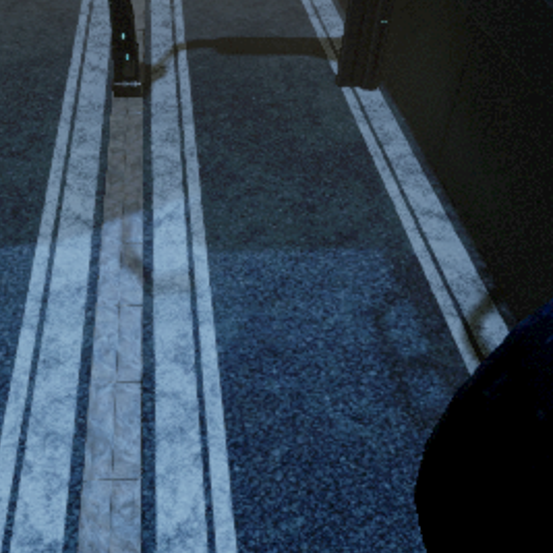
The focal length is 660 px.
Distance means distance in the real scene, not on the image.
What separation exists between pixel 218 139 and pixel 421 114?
10.9 ft

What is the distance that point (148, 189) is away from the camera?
10.0 meters

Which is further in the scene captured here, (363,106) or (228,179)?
(363,106)

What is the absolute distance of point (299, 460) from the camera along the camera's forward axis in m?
6.36

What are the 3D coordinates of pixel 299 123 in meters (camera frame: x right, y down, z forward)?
(0.33, -2.52, 11.98)

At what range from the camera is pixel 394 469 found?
6.39 metres

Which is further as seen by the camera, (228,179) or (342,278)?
(228,179)

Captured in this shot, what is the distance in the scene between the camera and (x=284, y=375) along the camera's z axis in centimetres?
725

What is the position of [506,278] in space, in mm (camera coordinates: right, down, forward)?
(2828, 91, 8613)

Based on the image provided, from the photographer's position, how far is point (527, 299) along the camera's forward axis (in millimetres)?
8110

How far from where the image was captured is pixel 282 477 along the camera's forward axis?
6180 mm

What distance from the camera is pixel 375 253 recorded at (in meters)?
9.18

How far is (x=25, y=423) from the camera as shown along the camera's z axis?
251 inches

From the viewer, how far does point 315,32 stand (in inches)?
604

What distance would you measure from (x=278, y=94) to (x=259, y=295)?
225 inches

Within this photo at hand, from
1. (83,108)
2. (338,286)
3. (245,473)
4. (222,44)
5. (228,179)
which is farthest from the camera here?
(222,44)

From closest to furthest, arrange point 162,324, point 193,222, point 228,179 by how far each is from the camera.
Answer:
point 162,324 < point 193,222 < point 228,179

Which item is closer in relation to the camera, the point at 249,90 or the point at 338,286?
the point at 338,286

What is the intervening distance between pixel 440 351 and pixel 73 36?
10.5m

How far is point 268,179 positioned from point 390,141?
8.07 ft

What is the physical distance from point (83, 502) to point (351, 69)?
9841 mm

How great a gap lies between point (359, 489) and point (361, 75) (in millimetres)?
9010

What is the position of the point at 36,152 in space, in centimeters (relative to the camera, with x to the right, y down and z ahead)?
(-379, -188, 1056)
